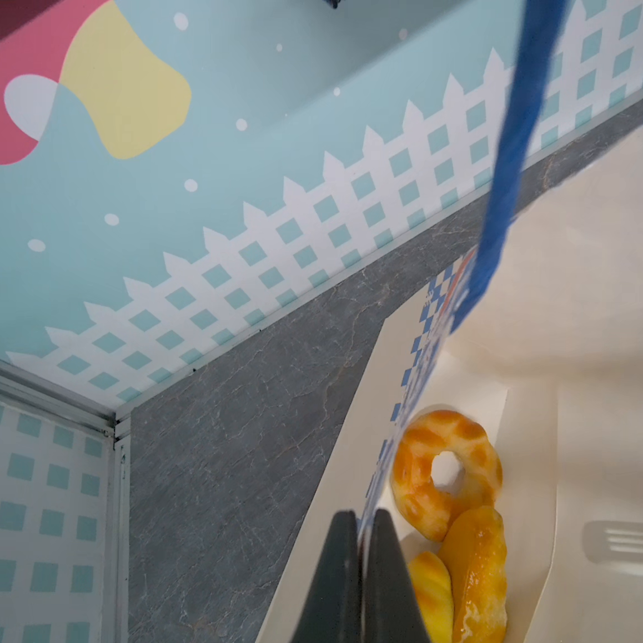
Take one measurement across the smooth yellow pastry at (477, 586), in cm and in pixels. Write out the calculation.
True size ≈ 4.1 cm
Edges: (452, 589), (506, 583)
Size in the image = √((506 − 452)² + (589 − 583)²) = 54 px
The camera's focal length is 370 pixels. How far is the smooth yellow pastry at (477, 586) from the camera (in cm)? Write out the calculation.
Depth = focal length × true size / size in the image = 370 × 4.1 / 54 = 28.1 cm
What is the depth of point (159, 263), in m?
0.482
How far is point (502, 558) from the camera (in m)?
0.280
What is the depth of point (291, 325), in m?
0.552
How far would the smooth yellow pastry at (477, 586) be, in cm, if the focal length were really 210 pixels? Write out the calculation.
Depth = focal length × true size / size in the image = 210 × 4.1 / 54 = 15.9 cm
